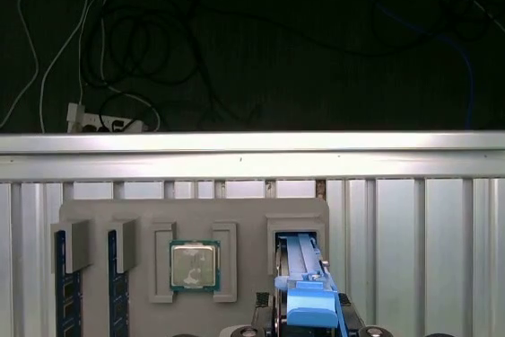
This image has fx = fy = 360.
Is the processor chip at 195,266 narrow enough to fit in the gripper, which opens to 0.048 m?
yes
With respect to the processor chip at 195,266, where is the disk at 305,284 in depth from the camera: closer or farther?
closer
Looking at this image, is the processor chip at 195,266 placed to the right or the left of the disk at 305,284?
left
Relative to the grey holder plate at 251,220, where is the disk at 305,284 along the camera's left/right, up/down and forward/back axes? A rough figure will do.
right: 0.03 m; down: 0.01 m; back: 0.13 m
